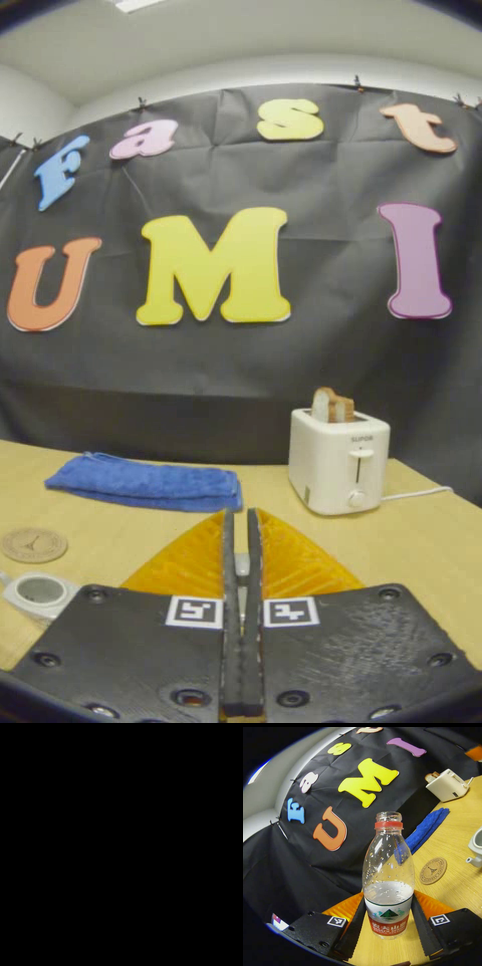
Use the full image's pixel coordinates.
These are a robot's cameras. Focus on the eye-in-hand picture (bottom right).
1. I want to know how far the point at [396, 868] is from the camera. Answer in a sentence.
I'd say 9.0 centimetres.
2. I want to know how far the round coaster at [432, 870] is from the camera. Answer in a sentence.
I'd say 21.4 centimetres.
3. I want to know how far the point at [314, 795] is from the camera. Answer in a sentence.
I'd say 70.0 centimetres.
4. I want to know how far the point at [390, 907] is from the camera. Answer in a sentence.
I'd say 8.5 centimetres.
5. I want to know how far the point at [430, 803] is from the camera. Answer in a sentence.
I'd say 49.4 centimetres.
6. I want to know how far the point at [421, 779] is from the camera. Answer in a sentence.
I'd say 44.6 centimetres.
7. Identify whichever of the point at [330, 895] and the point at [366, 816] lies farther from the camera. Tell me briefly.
Farther: the point at [330, 895]
